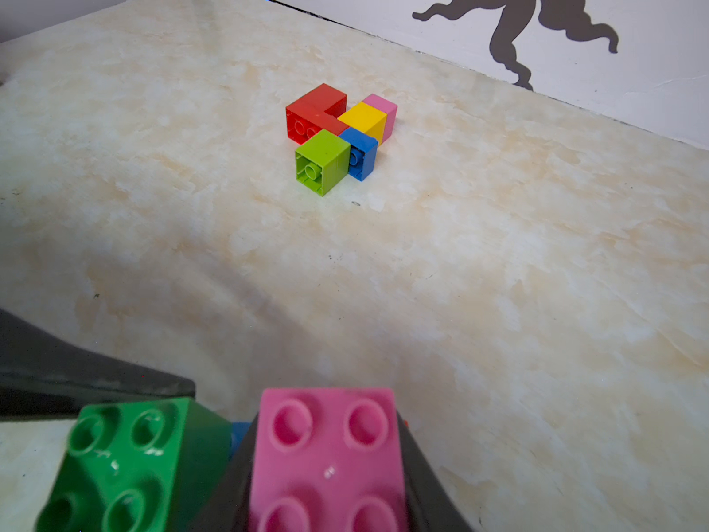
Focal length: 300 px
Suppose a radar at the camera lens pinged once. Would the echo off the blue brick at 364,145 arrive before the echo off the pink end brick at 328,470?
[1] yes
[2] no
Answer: 2
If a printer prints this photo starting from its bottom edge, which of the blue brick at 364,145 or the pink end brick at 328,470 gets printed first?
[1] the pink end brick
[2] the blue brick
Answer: 1
